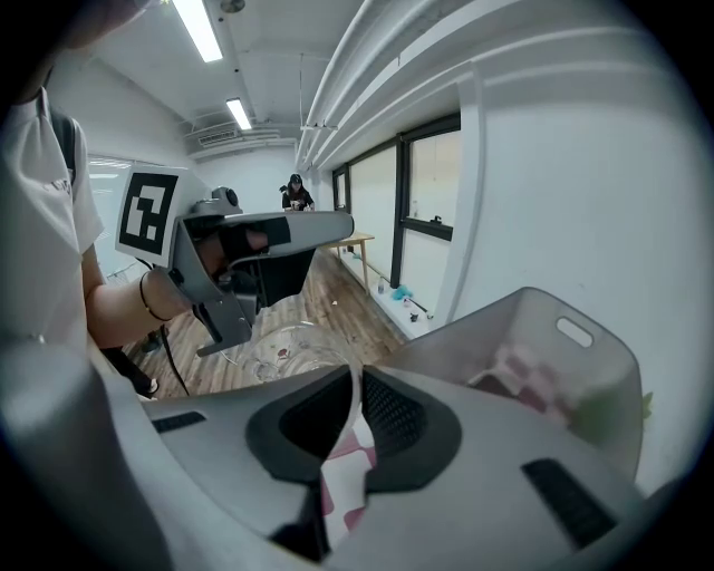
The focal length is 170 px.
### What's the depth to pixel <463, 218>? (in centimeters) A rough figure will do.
about 72 centimeters

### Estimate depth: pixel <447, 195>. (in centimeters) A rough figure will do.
about 105 centimeters

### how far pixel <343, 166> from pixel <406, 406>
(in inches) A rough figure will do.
about 131 inches

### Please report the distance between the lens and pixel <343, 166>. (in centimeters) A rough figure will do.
about 261 centimeters

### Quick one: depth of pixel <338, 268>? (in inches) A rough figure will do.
about 106 inches

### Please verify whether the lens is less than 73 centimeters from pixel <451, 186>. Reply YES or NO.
NO

